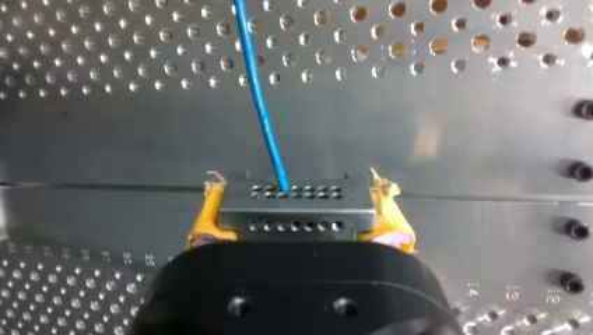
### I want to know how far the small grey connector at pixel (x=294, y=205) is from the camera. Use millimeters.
115

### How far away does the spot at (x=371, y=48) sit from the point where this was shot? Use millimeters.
225

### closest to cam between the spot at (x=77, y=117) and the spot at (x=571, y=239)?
spot at (x=571, y=239)

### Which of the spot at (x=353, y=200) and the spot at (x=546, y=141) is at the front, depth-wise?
spot at (x=353, y=200)

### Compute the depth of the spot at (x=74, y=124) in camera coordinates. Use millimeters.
302

